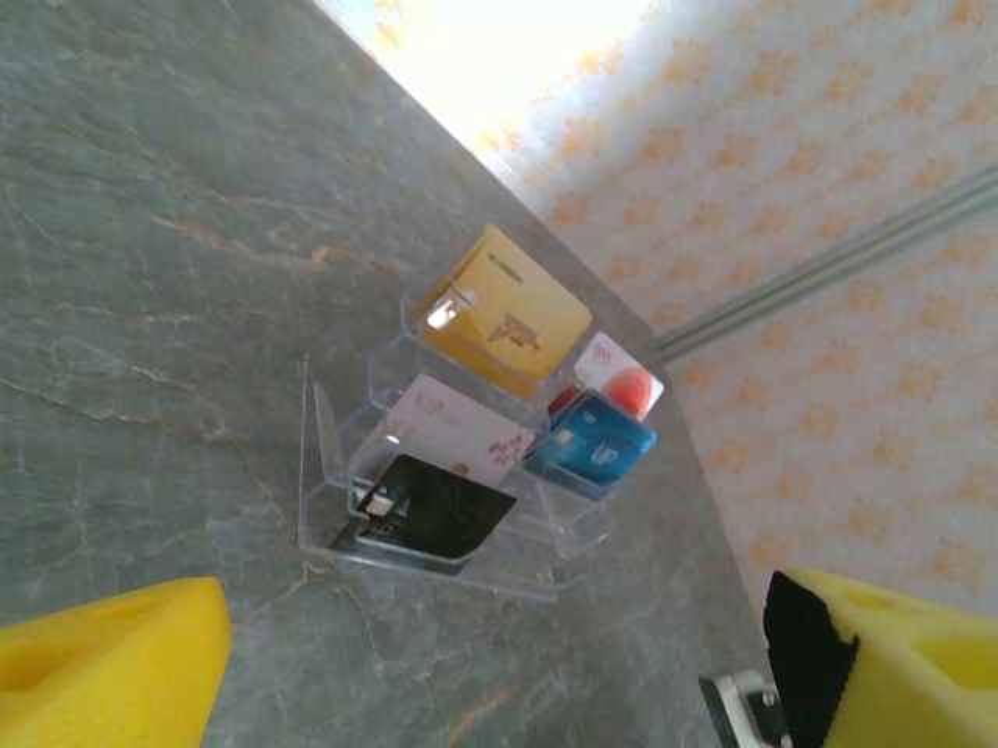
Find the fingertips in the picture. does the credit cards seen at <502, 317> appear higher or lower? In the picture, the credit cards seen at <502, 317> appears higher than the fingertips.
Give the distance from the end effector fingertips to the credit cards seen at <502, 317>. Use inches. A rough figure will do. I estimate 8 inches.
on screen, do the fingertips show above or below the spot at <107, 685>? In the photo, the fingertips are above the spot at <107, 685>.
